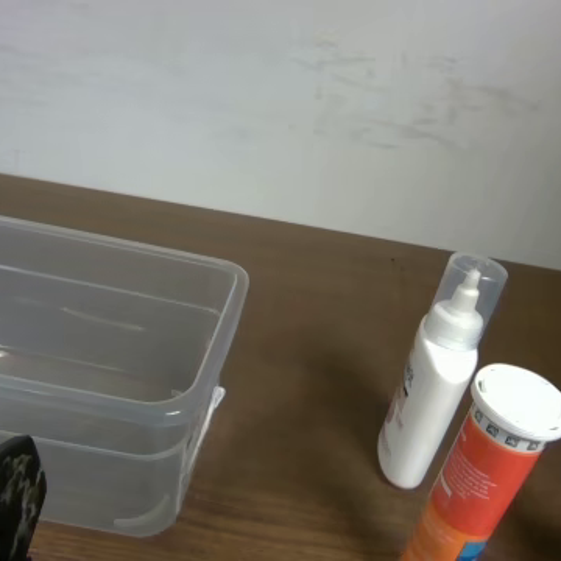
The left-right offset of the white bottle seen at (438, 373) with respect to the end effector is 79 mm to the right.
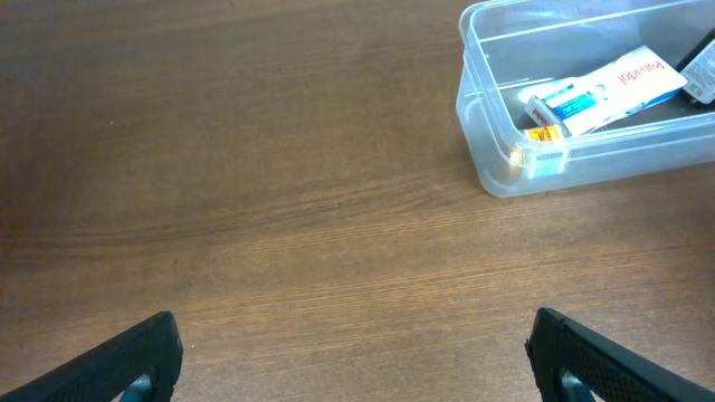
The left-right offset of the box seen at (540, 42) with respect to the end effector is 157 mm to the right.
